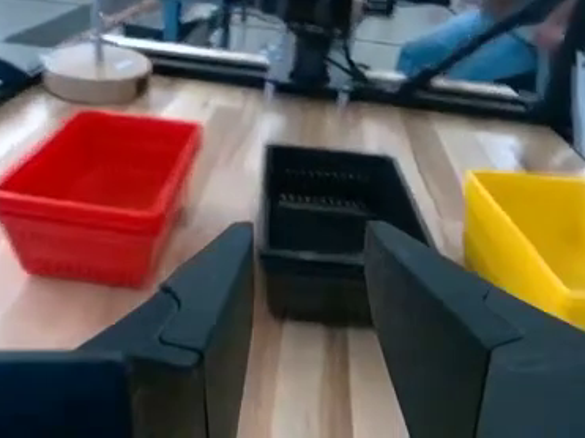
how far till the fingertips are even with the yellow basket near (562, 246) approximately 30.4 cm
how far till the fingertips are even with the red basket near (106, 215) approximately 19.8 cm
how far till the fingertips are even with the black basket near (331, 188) approximately 34.2 cm
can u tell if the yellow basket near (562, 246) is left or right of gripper right
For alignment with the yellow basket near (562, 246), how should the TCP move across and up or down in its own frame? 24.9 cm to the right, 17.3 cm down
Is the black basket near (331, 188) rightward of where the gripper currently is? yes
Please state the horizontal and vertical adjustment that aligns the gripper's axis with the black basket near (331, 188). 4.6 cm to the right, 13.3 cm down
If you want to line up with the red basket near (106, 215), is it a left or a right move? left
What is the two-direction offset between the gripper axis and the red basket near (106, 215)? 11.6 cm to the left, 9.0 cm down
